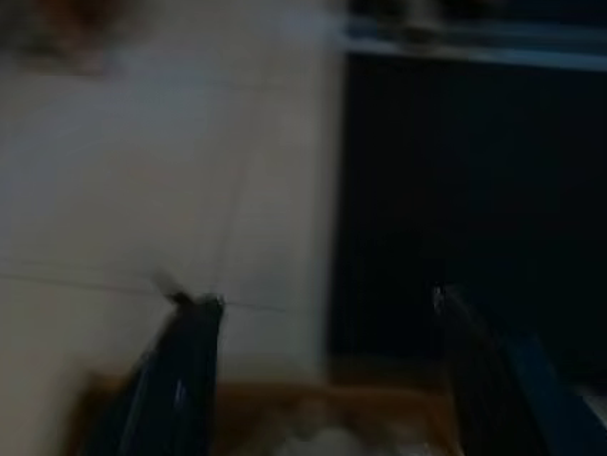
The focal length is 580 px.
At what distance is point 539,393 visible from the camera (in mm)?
76

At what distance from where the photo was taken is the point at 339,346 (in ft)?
2.841

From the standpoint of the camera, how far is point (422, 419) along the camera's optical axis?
0.682 metres

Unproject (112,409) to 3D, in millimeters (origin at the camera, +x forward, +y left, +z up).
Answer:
(77, 26, -25)

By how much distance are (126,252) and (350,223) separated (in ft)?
1.247

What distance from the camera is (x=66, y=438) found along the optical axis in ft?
1.978

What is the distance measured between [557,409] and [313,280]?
0.858m

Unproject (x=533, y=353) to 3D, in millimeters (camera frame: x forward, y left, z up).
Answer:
(99, -39, -21)

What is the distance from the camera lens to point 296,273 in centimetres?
93.6

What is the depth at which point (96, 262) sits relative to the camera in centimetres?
93.6

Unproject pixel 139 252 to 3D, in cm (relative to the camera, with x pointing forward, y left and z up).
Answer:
(95.3, 27.3, -4.2)

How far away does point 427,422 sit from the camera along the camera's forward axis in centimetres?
68.2

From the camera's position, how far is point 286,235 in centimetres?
98.1

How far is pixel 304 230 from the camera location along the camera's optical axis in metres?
0.988

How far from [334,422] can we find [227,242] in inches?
15.20
